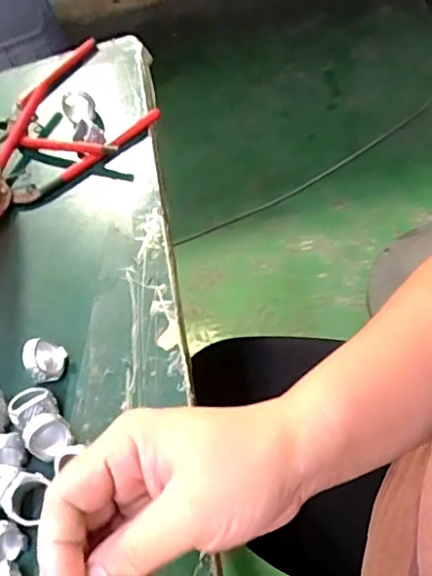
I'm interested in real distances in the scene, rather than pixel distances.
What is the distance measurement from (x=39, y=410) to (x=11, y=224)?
0.180 meters

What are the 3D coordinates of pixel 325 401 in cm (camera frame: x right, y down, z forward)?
(4.9, 5.1, 24.4)

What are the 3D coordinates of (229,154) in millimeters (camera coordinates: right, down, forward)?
(41, -368, 1602)

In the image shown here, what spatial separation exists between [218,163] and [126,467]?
56.30 inches

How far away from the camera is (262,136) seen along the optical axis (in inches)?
63.08

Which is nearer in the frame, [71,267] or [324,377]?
[324,377]

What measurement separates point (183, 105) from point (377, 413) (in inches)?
65.58

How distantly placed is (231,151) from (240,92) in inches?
9.20

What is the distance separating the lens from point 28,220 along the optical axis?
17.74 inches

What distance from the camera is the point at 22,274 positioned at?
0.427 metres

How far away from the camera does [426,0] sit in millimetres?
1779

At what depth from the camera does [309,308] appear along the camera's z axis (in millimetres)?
1325

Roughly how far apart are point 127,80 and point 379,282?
822 millimetres

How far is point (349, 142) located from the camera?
63.15 inches

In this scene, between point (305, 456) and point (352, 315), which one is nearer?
point (305, 456)

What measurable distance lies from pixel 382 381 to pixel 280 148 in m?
1.411

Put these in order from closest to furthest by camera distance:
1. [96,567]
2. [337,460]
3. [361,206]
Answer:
[96,567]
[337,460]
[361,206]

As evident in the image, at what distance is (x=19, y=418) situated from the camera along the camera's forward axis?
32.9 centimetres

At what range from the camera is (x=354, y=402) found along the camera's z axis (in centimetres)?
24.6

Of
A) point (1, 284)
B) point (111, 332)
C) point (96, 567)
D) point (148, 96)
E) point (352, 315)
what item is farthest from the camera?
point (352, 315)

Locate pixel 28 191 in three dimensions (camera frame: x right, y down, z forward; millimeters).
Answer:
(-146, -74, 462)

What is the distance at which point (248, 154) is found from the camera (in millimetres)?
1604

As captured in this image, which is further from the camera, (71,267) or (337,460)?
(71,267)
